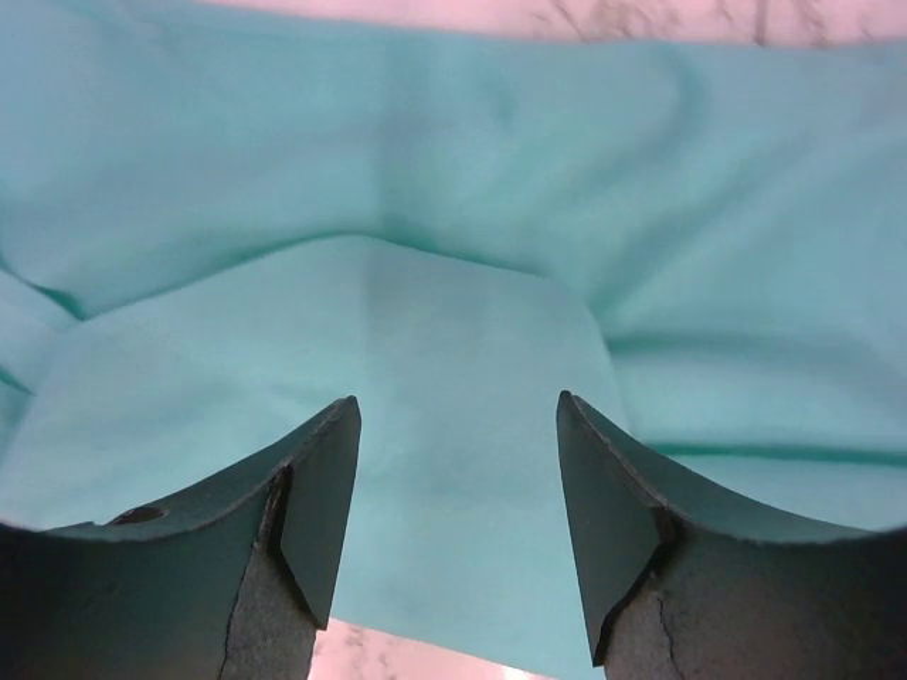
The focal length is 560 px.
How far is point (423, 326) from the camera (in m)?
0.228
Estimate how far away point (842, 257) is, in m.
0.240
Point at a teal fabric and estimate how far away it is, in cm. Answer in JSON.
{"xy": [269, 218], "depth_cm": 21.4}
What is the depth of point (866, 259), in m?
0.241
